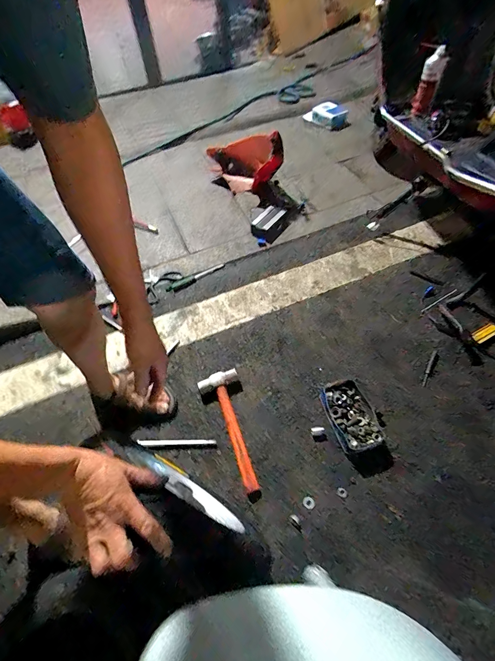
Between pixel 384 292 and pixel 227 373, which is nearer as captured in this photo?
pixel 227 373

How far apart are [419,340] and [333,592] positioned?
0.822 metres

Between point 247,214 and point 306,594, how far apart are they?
50.90 inches

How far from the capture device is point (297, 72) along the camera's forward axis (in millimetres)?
2181

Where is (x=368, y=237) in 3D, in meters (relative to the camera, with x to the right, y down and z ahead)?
(0.474, -0.362, 1.239)

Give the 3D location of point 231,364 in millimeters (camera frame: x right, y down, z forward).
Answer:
(-50, 102, 962)

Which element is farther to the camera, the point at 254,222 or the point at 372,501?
the point at 254,222

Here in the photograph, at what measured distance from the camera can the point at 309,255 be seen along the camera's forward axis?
4.024 feet

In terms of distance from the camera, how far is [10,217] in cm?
45.6

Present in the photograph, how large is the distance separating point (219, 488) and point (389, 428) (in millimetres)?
452

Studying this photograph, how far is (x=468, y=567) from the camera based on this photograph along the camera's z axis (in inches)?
25.55

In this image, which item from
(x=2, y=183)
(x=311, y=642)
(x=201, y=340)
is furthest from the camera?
(x=201, y=340)

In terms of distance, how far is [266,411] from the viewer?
87.7 centimetres

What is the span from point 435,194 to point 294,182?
0.603m

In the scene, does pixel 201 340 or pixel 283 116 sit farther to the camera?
pixel 283 116

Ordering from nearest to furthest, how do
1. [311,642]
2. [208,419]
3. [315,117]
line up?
[311,642] → [208,419] → [315,117]

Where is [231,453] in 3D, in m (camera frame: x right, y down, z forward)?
(-0.040, 0.315, 0.810)

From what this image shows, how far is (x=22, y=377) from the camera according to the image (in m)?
0.982

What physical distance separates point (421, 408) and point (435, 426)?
55 millimetres

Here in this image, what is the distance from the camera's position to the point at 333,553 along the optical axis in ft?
2.243

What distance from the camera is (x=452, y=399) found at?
828 millimetres

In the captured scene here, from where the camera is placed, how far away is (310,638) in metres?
0.302

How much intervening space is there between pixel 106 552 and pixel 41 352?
0.843m
